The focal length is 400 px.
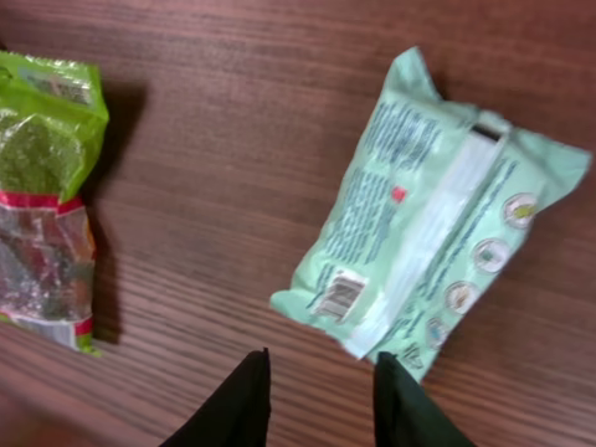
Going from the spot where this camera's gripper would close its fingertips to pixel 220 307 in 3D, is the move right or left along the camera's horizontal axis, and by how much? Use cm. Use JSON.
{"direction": "left", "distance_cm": 4.8}

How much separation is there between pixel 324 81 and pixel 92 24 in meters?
0.130

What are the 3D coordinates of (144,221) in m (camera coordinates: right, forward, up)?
(-0.086, 0.231, 0.001)

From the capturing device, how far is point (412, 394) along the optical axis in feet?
0.231

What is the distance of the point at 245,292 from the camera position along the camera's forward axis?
22.0 centimetres

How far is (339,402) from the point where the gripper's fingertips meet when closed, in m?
0.137

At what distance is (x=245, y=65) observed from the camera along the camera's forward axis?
0.635 ft

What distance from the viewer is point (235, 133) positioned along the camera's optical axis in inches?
7.96

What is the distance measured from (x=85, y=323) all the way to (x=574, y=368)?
0.260 metres

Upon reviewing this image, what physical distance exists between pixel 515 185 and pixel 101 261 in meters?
0.226

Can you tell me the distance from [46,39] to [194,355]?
0.195 m

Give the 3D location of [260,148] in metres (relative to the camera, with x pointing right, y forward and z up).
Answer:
(-0.018, 0.200, 0.037)

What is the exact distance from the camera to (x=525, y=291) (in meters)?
0.173

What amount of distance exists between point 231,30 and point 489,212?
143 mm

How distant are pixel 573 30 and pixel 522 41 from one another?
0.018 metres

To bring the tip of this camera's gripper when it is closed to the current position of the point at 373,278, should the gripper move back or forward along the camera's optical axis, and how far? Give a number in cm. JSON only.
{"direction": "forward", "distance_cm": 6.5}

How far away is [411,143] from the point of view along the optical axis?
0.464 feet

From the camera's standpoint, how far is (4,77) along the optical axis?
0.687 ft

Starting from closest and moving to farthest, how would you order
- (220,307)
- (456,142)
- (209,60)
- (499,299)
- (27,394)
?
(456,142), (499,299), (209,60), (220,307), (27,394)

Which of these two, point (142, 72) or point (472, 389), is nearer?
point (472, 389)

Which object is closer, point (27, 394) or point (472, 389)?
point (472, 389)

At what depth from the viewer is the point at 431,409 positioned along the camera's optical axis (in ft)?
0.213

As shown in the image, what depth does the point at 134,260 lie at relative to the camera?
0.239m

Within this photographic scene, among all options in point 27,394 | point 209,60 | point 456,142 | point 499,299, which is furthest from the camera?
point 27,394

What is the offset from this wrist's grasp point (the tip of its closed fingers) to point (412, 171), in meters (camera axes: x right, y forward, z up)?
(0.036, 0.049, 0.053)

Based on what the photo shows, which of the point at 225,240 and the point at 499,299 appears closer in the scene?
the point at 499,299

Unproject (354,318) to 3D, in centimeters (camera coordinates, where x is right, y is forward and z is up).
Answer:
(2.4, 16.8, -4.0)
